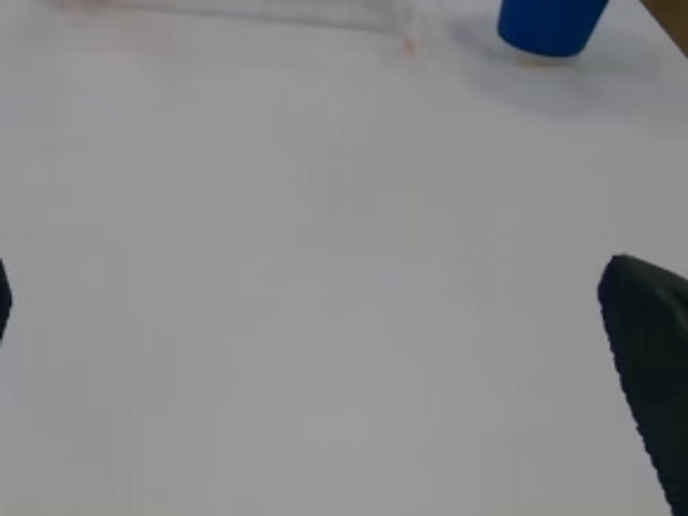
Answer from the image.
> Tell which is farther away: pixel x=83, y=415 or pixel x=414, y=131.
Pixel x=414, y=131 is farther.
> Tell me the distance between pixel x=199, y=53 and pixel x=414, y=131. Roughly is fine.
roughly 143mm
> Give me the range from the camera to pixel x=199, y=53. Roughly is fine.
Estimated at 474mm.
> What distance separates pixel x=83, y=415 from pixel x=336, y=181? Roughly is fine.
Just about 185mm.
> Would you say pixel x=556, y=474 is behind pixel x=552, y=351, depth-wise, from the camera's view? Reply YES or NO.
NO
